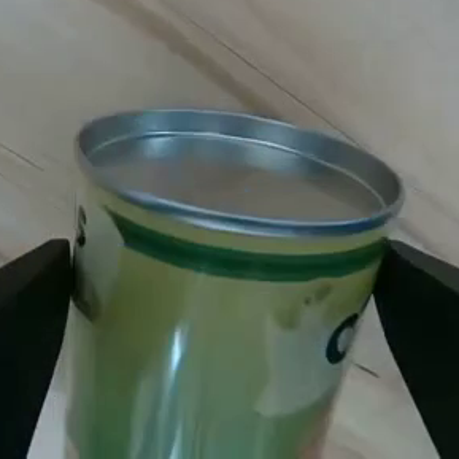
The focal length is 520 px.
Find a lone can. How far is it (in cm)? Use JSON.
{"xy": [226, 283], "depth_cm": 8.0}
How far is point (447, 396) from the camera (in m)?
0.08
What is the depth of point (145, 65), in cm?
13.3
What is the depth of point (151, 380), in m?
0.09
